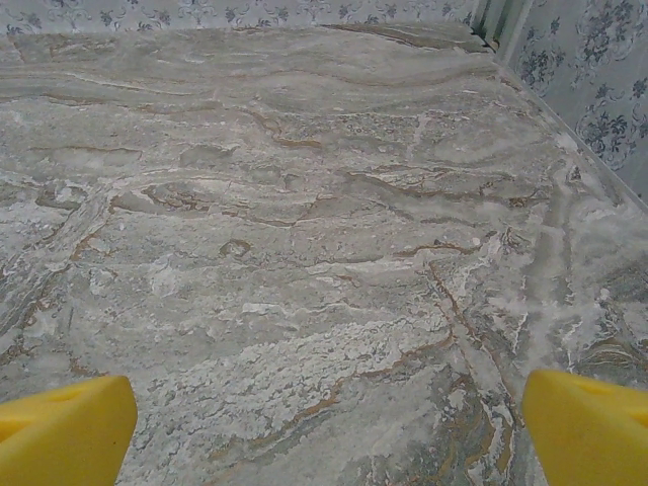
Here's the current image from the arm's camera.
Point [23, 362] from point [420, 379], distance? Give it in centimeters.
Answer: approximately 15.8 cm
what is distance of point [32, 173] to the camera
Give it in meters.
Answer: approximately 0.225 m
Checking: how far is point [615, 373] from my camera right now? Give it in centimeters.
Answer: approximately 16.3 cm
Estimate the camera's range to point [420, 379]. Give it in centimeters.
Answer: approximately 15.8 cm
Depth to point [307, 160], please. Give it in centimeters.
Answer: approximately 24.3 cm
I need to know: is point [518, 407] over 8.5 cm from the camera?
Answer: yes
